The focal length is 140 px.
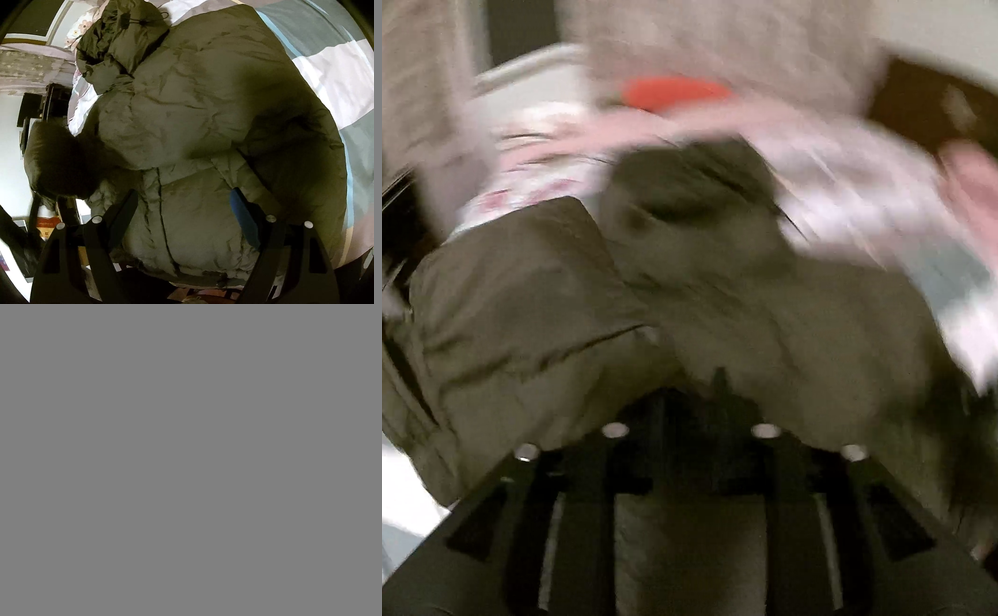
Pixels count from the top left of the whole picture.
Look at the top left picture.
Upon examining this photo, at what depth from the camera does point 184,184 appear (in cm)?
21.0

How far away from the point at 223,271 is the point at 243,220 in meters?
0.160

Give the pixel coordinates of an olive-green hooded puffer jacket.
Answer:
(187, 105)

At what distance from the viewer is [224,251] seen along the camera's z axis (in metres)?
0.157

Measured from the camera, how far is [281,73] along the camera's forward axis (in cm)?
12.1

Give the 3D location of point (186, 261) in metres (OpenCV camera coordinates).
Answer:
(0.001, 0.181, 0.188)

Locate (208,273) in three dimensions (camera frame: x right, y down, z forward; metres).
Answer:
(0.037, 0.201, 0.174)

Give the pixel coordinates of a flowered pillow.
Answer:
(79, 30)

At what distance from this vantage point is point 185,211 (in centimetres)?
19.8

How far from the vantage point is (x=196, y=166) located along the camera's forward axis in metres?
0.203

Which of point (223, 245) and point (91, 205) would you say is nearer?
point (223, 245)

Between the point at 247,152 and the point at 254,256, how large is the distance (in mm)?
141

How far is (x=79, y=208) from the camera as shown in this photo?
1.822ft

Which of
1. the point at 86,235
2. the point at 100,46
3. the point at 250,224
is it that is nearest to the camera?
the point at 86,235

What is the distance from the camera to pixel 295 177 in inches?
5.16

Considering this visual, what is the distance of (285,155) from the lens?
0.142 metres

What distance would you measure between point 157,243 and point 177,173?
0.453 ft

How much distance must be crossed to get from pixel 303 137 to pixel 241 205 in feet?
0.385

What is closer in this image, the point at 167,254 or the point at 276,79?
the point at 276,79
